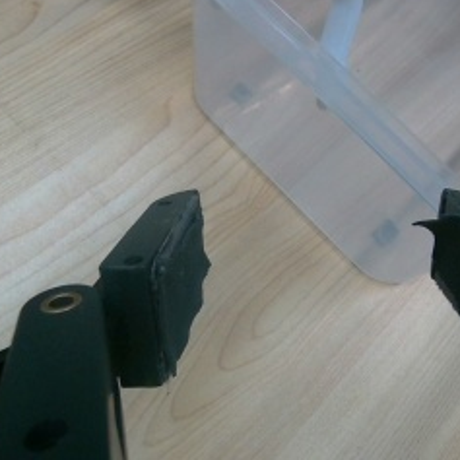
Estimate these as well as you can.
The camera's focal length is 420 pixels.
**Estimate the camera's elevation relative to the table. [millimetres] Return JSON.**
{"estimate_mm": 212}

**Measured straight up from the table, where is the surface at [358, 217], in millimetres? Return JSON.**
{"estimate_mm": 15}

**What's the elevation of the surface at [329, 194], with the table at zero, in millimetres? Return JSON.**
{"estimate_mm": 18}

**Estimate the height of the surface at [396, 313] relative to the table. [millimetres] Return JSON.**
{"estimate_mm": 0}

